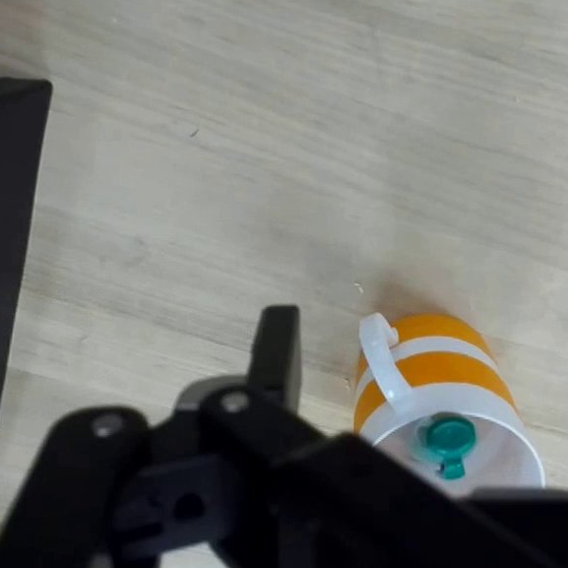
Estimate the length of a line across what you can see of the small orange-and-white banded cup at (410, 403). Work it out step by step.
Physical span: about 6.4 cm
Opposite edges: (354, 403), (515, 403)
Span in the image = 515 - 354 = 161 px
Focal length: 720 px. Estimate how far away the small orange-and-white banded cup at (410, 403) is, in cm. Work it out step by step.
Depth = focal length * physical span / span in the image = 720 * 6.4 / 161 = 28.6 cm
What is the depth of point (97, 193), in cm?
30.9
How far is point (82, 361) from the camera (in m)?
0.341
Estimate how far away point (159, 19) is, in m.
0.282
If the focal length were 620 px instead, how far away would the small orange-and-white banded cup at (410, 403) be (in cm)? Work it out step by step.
Depth = focal length * physical span / span in the image = 620 * 6.4 / 161 = 24.6 cm
